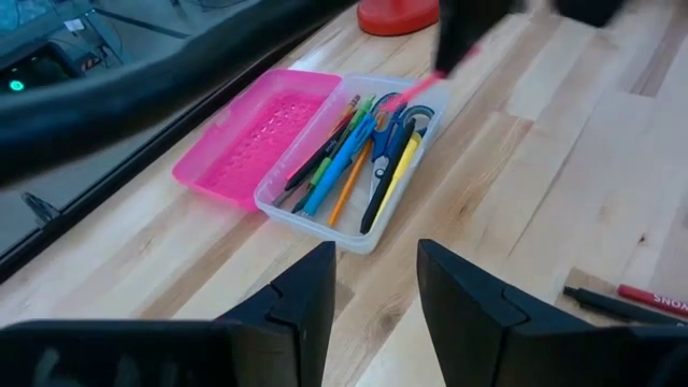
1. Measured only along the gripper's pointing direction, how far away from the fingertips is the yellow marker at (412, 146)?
Still 257 millimeters.
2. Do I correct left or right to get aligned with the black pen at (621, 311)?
Confirmed: right.
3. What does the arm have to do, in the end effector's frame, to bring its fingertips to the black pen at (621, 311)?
Go 181 millimeters right, 102 millimeters down and 103 millimeters forward.
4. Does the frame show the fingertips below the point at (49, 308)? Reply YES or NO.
NO.
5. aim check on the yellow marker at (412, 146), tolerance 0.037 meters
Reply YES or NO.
NO.
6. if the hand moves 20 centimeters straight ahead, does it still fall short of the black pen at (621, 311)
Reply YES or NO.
NO.
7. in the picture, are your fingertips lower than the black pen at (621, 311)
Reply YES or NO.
NO.
